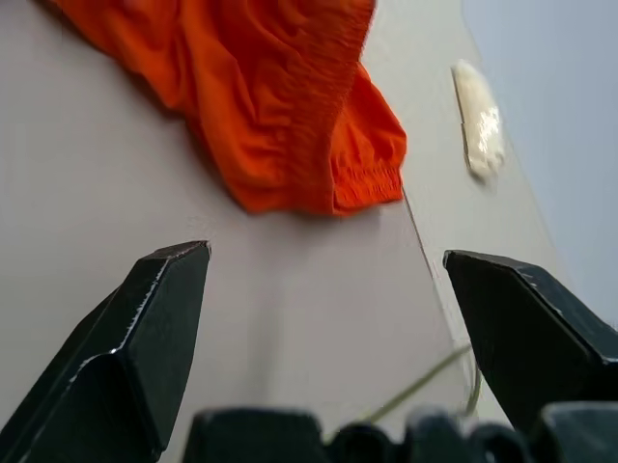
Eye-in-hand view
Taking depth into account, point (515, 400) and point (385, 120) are 252mm apart.
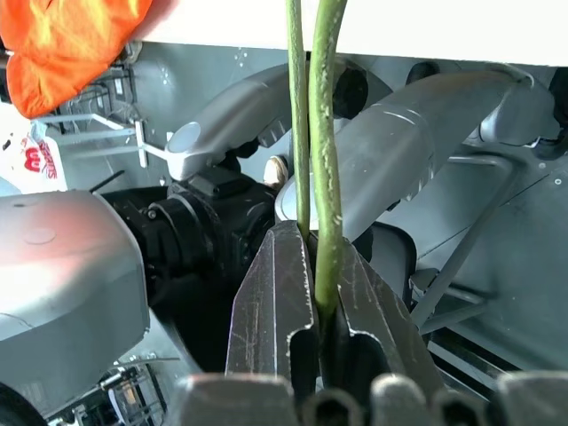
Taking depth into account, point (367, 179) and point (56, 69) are 324mm apart.
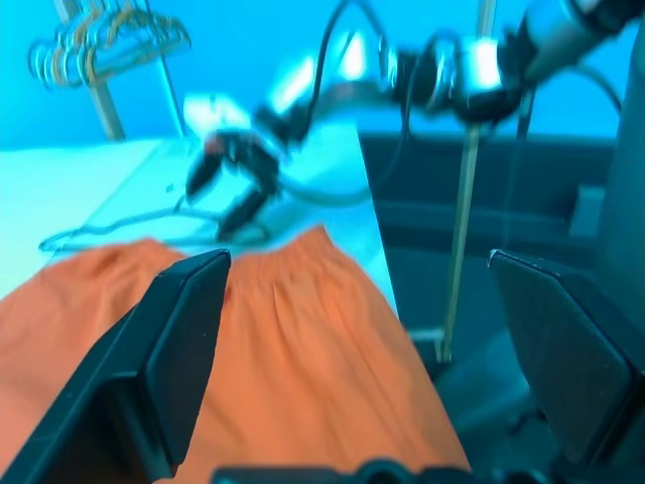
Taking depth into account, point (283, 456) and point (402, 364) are 91mm apart.
